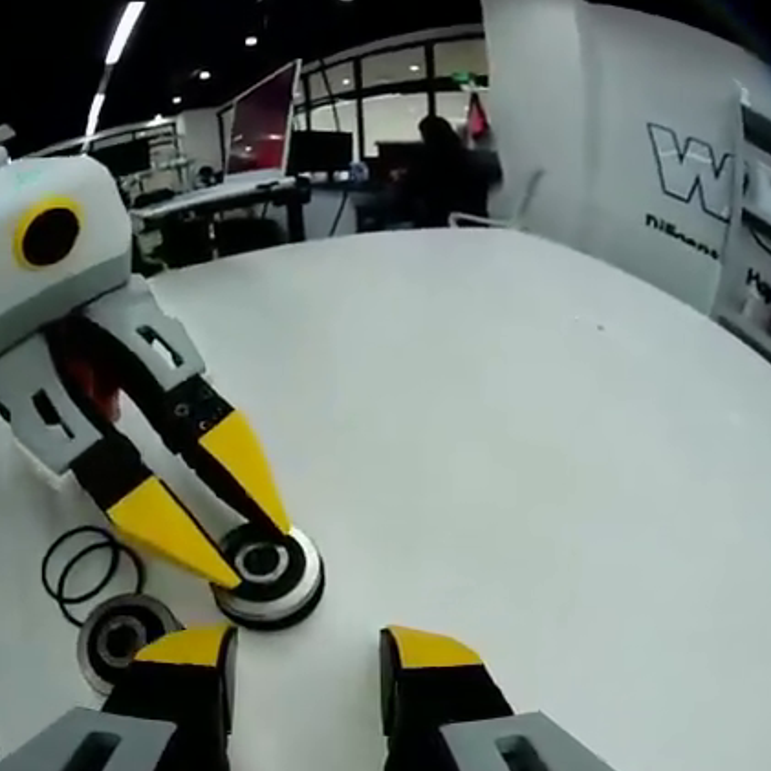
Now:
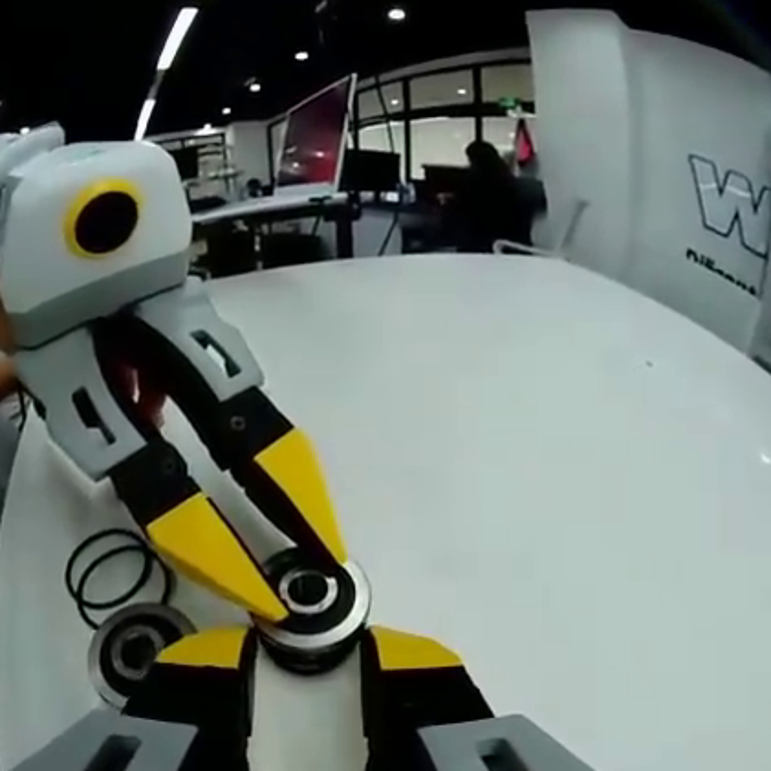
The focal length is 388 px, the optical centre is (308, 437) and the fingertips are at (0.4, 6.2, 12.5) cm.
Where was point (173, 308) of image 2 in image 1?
[118, 307]
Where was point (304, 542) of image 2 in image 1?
[254, 517]
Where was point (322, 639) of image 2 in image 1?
[277, 605]
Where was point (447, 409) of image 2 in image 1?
[398, 383]
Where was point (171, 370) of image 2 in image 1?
[121, 366]
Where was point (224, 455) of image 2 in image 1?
[174, 440]
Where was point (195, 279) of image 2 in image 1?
[138, 276]
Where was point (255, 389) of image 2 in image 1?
[197, 377]
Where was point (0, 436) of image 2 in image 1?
out of view
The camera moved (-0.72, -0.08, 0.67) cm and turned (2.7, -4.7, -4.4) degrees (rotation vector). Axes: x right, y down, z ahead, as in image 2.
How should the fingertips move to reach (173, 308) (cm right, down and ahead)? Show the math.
Same point in image 1: (118, 307)
Lens distortion: too large to triangulate
Depth by eye ≈ 13.9 cm
Right of the camera ≈ -5.3 cm
Down from the camera ≈ -5.0 cm
From the fingertips = (right, down, depth) − fingertips = (-5.3, -5.0, 13.9) − (0.4, 6.2, 12.5) = (-5.7, -11.2, 1.4) cm
Is that point where the fingertips would close? no
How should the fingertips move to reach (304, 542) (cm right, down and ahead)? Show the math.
Same point in image 1: (254, 517)
Lens distortion: too large to triangulate
Depth by eye ≈ 13.1 cm
Right of the camera = (x − centre x) × depth ÷ focal length = (304 − 308) × 13.1 ÷ 388 = -0.1 cm
Down from the camera = (y − centre y) × depth ÷ focal length = (542 − 437) × 13.1 ÷ 388 = 3.5 cm
From the fingertips = (right, down, depth) − fingertips = (-0.1, 3.5, 13.1) − (0.4, 6.2, 12.5) = (-0.5, -2.7, 0.6) cm
Is that point where the fingertips would close? no
